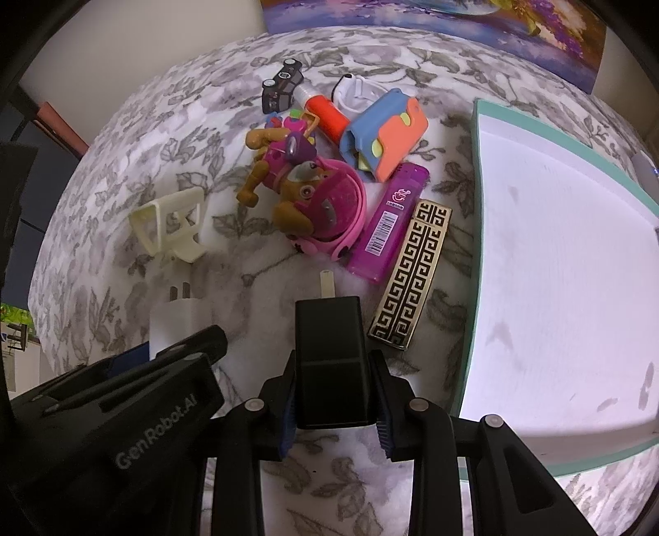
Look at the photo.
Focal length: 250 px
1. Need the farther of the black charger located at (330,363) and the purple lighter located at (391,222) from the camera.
The purple lighter
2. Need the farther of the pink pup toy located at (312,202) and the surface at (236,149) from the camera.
The surface at (236,149)
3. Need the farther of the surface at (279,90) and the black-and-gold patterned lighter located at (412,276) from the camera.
The surface at (279,90)
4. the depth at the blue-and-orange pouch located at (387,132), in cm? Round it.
Approximately 13 cm
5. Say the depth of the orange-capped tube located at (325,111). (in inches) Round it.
Approximately 6 in
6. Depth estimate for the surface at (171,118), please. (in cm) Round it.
Approximately 21 cm
